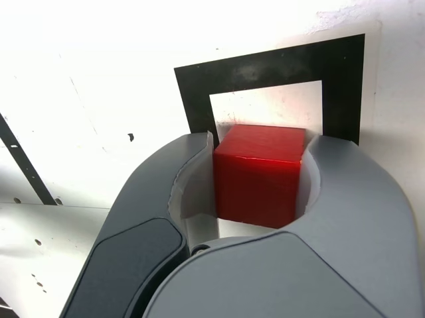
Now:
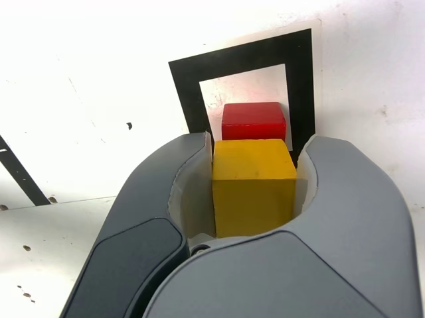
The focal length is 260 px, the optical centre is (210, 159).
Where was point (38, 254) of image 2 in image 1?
[47, 249]
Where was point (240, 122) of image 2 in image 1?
[247, 155]
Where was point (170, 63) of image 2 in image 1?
[176, 69]
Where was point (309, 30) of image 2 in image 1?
[362, 36]
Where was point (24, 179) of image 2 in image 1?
[33, 176]
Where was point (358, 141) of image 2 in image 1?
[420, 193]
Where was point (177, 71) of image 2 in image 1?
[184, 80]
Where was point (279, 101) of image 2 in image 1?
[309, 127]
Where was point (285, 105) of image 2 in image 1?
[317, 133]
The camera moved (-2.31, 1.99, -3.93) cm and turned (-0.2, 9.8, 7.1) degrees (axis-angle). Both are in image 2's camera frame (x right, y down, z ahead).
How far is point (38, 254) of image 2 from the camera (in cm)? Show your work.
Match in image 1: (47, 249)
Lens distortion: small
Corrected for the turn = (47, 249) rotated by (0.2, -9.8, -7.1) degrees = (-8, 285)
Shift in x = -8 - 38 = -46 px
Pixels from centre = -8 - 210 = -218 px
Depth = (focal length · move right - pixels from centre · move ahead) / shift = (260 · (-2.31) - (-218) · (-3.93)) / (-46) = (-600.6 - 856.74) / (-46) = -1457.34 / (-46) = 31.7 cm
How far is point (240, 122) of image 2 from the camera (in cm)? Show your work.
Match in image 1: (247, 155)
Lens distortion: small
Corrected for the turn = (247, 155) rotated by (0.2, -9.8, -7.1) degrees = (202, 152)
Shift in x = 202 - 240 = -38 px
Pixels from centre = 202 - 210 = -8 px
Depth = (focal length · move right - pixels from centre · move ahead) / shift = (260 · (-2.31) - (-8) · (-3.93)) / (-38) = (-600.6 - 31.44) / (-38) = -632.04 / (-38) = 16.6 cm
